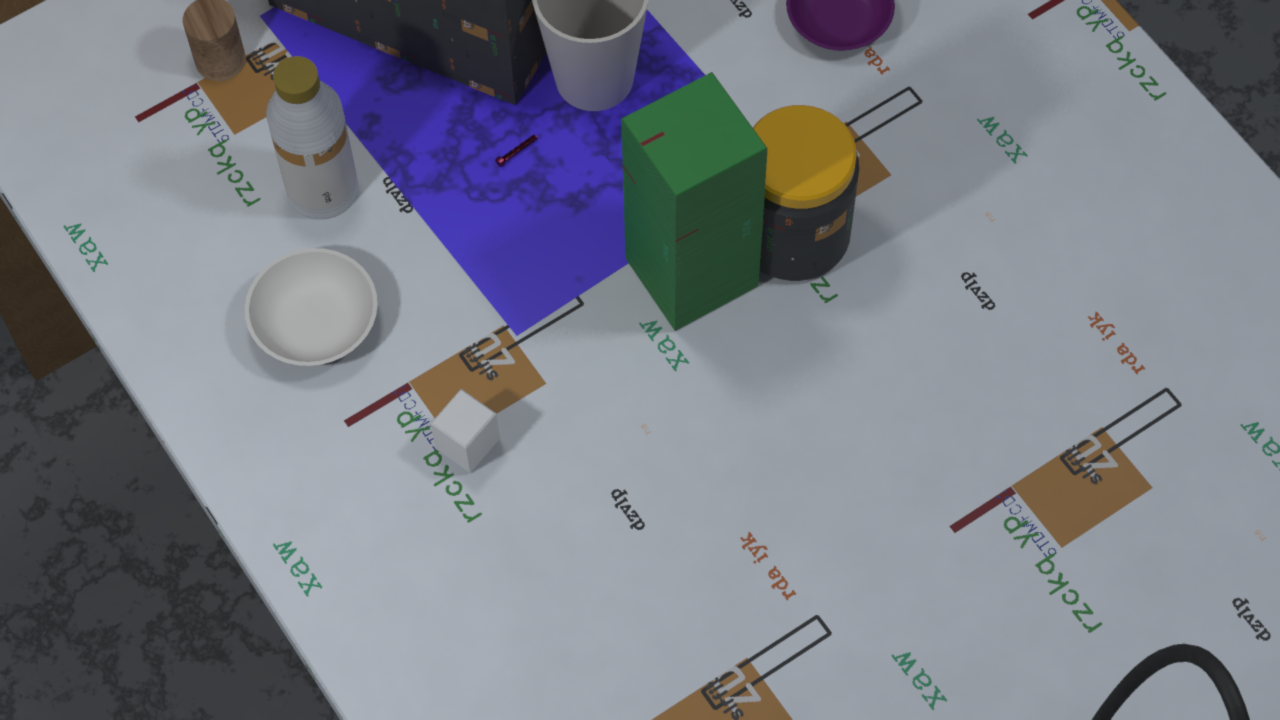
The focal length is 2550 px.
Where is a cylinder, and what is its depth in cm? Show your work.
Location: (214, 39)
Endpoints: (190, 46), (239, 32)
Size in the image = sqrt((239 - 190)^2 + (46 - 32)^2) = 51 px
Real size ≈ 3.7 cm
Distance from the camera = focal length * real size / size in the image = 2550 * 3.7 / 51 = 185.0 cm
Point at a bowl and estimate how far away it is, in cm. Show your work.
Location: (311, 306)
Endpoints: (245, 307), (376, 307)
Size in the image = 376 - 245 = 131 px
Real size ≈ 9.1 cm
Distance from the camera = focal length * real size / size in the image = 2550 * 9.1 / 131 = 177.1 cm
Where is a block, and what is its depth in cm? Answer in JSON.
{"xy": [465, 430], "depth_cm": 171.1}
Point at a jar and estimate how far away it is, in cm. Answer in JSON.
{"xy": [806, 191], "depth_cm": 170.7}
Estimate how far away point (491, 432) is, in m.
1.732
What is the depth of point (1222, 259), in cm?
181.3
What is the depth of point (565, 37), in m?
1.771
